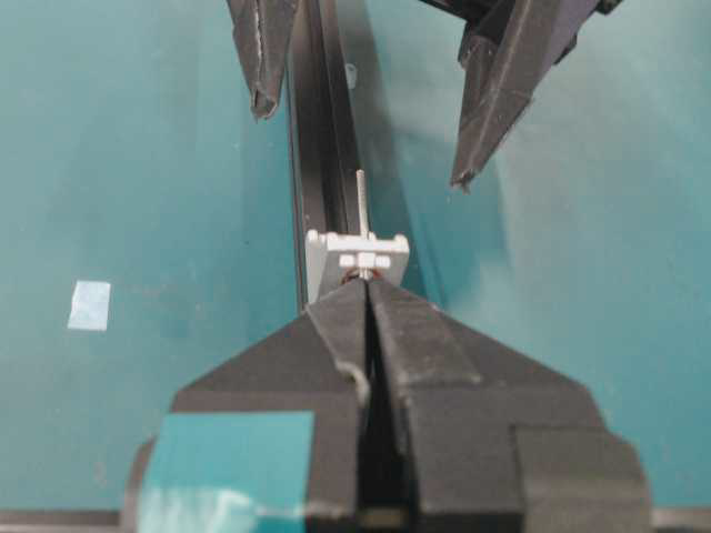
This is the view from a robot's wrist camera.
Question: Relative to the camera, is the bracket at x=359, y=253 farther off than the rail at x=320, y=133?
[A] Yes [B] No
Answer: [B]

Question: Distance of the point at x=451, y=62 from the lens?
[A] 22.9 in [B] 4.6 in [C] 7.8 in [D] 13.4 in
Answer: [D]

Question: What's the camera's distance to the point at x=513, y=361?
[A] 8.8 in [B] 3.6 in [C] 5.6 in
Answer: [B]

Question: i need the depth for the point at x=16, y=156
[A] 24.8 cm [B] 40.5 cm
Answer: [A]

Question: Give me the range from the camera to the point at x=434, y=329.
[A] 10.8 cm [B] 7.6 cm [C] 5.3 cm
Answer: [A]

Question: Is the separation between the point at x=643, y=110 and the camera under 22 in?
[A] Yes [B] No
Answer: [A]

